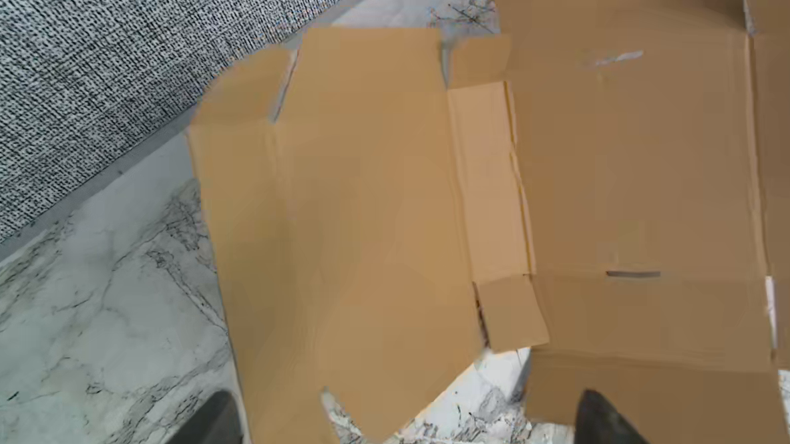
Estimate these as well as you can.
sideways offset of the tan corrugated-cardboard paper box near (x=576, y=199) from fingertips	Right 120 mm
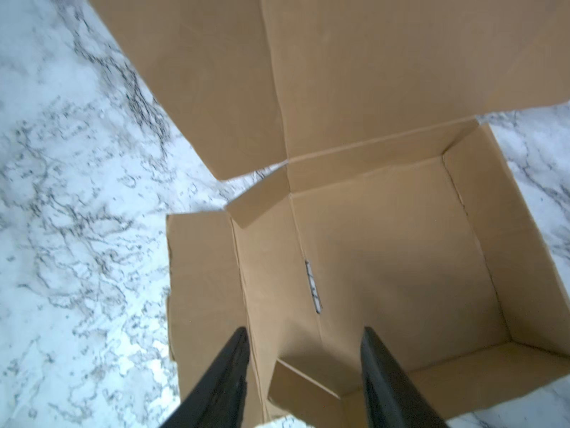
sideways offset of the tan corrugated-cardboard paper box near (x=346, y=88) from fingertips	Right 17 mm
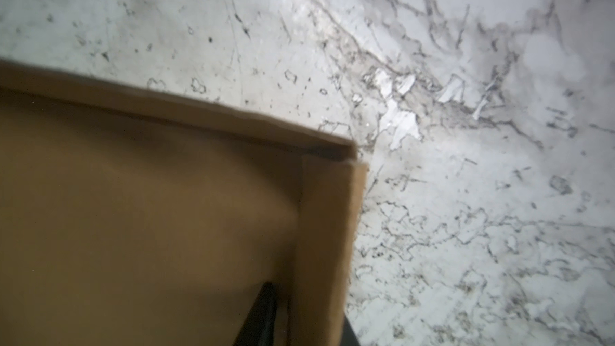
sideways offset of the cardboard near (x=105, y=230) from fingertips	Left 69 mm
